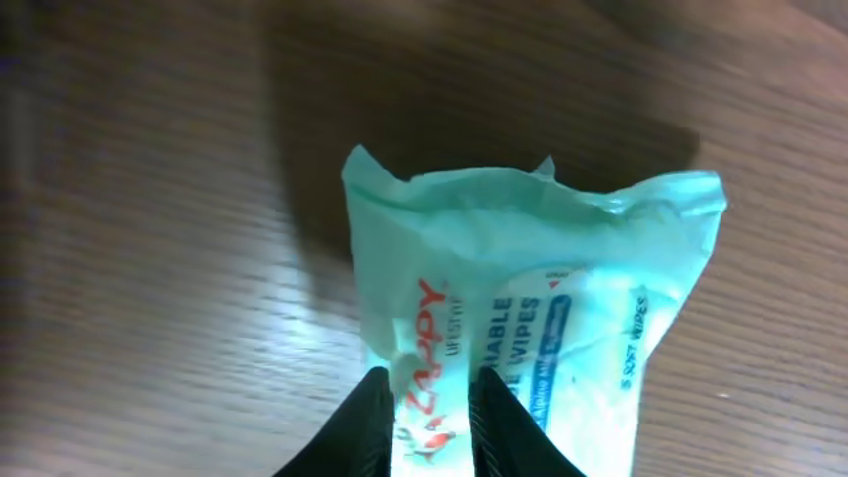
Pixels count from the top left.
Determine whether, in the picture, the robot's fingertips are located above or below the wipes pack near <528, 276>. below
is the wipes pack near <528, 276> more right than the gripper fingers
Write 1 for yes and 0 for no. 1
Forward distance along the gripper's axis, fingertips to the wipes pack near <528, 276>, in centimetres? 0.5 centimetres
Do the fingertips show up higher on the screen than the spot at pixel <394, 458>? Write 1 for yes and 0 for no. 1
